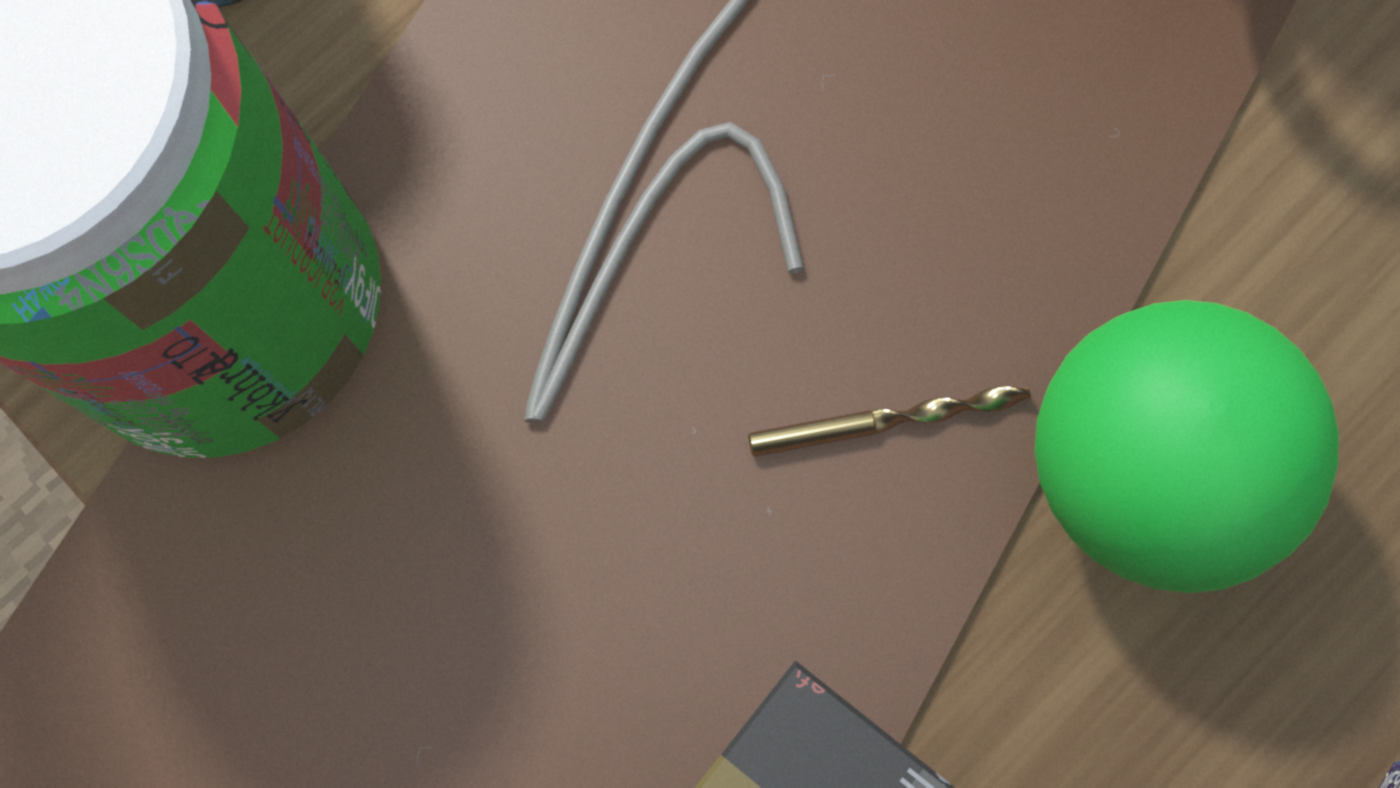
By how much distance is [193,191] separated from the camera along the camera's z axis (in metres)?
0.318

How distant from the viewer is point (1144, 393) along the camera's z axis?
34.8 centimetres

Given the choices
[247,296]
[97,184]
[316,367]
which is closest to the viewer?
[97,184]

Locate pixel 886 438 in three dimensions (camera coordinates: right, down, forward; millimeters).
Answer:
(47, 11, 414)

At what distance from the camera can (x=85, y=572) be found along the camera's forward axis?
1.376ft

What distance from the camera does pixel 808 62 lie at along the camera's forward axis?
0.445 metres

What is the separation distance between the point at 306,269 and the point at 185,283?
0.046m

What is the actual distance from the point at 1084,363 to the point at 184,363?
0.199 metres

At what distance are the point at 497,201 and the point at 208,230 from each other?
0.125 meters

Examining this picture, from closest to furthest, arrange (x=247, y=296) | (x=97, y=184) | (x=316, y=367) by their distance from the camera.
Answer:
(x=97, y=184)
(x=247, y=296)
(x=316, y=367)

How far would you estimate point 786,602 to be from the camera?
1.327ft

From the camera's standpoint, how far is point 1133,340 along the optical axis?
35.7cm

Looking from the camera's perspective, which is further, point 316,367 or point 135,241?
point 316,367

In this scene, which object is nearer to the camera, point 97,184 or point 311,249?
point 97,184

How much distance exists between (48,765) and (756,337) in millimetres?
208

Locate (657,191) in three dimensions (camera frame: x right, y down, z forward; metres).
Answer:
(-0.011, -0.054, 0.433)

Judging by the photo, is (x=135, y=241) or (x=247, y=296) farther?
(x=247, y=296)

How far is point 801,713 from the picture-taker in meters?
0.234

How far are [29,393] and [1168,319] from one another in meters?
0.294

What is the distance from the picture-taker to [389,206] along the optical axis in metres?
0.442

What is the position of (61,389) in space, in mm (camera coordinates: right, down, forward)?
(-142, -1, 363)

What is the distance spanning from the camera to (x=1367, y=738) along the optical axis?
1.274 ft
